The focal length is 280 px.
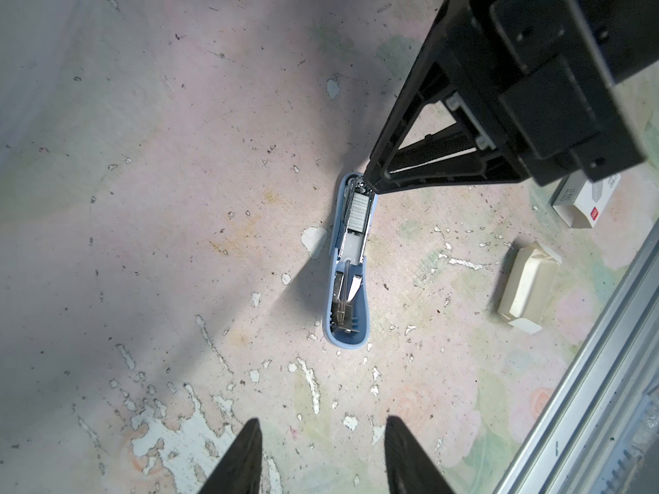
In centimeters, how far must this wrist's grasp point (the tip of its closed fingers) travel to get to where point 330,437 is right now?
12.3

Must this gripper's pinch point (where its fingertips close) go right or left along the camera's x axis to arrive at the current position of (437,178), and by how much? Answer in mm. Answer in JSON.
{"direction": "right", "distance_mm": 59}

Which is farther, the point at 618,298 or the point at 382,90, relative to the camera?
the point at 618,298

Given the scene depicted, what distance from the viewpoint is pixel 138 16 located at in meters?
0.173

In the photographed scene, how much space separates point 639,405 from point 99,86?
0.511m

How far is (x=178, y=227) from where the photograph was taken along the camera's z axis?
17.2 centimetres

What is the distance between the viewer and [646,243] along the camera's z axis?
0.287 m

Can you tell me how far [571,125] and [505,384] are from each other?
0.221 meters

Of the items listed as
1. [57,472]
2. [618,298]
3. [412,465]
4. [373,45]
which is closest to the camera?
[412,465]

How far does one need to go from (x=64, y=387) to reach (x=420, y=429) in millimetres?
240

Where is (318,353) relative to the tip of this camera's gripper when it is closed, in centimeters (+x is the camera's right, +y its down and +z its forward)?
(-0.5, 1.3, 10.2)

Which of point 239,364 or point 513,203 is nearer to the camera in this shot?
point 239,364

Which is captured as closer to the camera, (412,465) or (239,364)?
(412,465)

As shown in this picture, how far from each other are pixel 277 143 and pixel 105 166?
10.2 centimetres

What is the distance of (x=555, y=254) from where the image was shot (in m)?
0.231

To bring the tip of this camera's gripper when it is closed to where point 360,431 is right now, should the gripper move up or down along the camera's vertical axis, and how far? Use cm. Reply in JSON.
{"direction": "down", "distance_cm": 6.9}

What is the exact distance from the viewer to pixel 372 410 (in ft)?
0.656

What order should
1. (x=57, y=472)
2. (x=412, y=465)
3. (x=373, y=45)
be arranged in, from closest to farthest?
(x=412, y=465) → (x=57, y=472) → (x=373, y=45)

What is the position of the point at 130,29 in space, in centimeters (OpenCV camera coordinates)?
(-11.8, -12.0, 17.1)

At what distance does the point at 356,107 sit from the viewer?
20.8 cm

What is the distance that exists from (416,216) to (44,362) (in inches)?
9.95

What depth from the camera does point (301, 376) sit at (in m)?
0.187

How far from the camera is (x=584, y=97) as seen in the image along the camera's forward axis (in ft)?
0.266

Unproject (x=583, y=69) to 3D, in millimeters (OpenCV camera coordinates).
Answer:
(66, -43, 78)

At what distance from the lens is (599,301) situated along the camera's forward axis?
26.7 cm

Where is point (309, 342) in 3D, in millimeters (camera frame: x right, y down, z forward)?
(-15, 63, 190)

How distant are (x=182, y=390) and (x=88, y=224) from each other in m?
0.108
